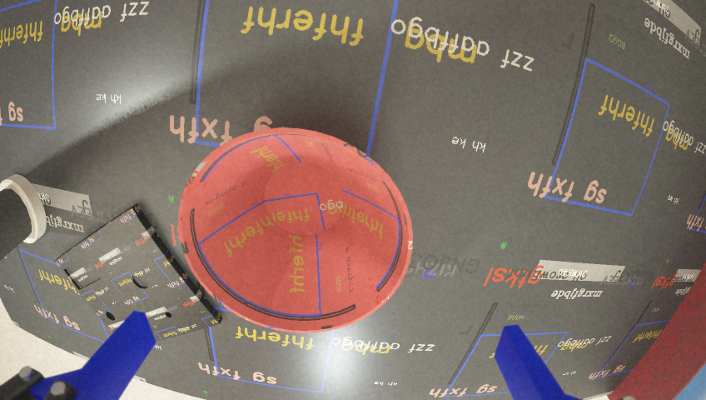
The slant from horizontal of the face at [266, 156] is 58°.
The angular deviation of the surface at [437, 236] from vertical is 90°.
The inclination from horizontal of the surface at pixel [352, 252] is 57°.
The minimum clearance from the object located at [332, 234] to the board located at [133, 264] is 10 centimeters.
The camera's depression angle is 65°.
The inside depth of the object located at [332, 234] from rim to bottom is 8 centimeters.
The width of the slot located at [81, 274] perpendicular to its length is 3 centimeters.
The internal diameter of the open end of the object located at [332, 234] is 16 centimeters.
